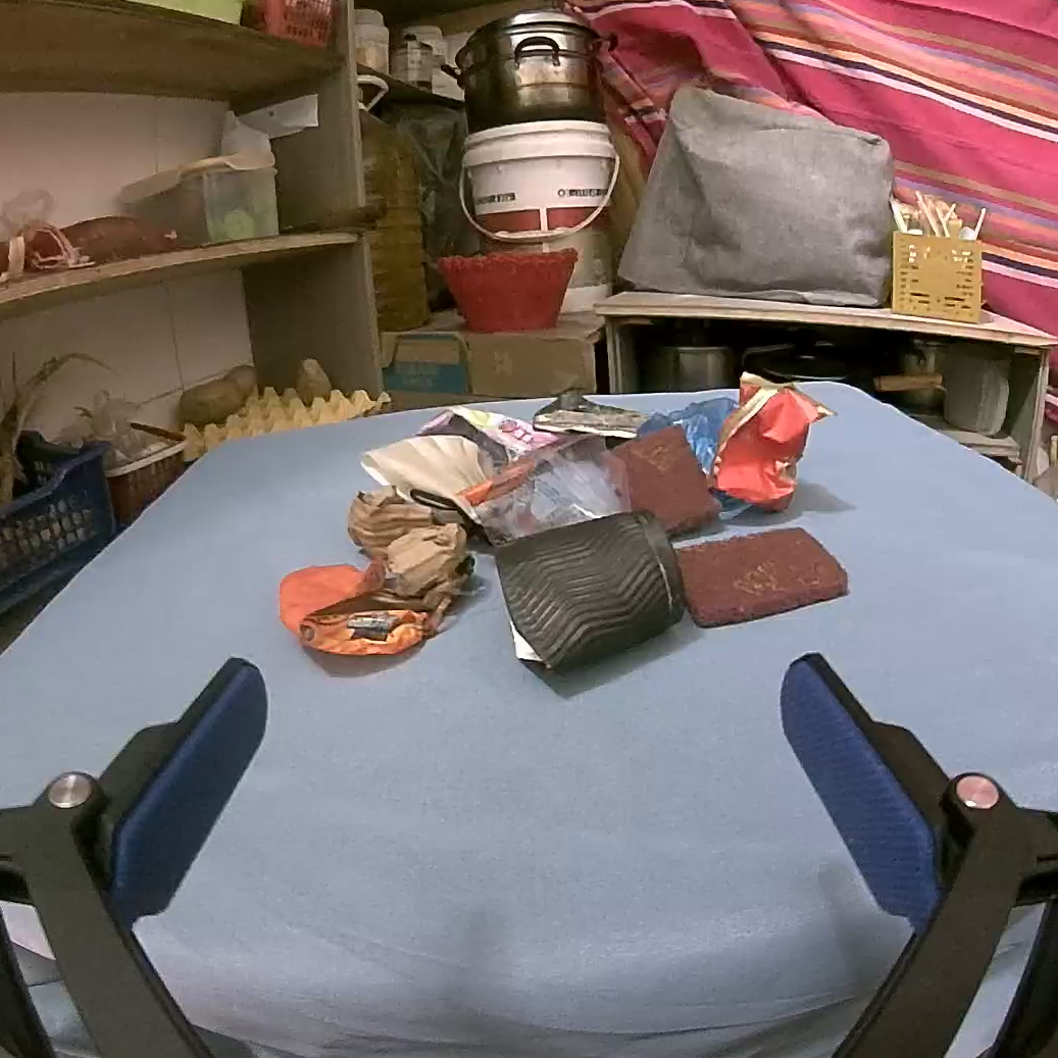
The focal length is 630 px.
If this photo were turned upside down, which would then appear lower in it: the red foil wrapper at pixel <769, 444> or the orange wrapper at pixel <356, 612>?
the red foil wrapper
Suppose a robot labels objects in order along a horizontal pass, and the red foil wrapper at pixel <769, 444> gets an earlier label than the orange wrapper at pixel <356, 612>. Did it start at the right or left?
right
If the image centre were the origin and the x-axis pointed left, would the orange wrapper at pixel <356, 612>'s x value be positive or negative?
positive
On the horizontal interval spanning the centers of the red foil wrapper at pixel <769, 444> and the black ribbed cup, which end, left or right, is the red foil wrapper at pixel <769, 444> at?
right
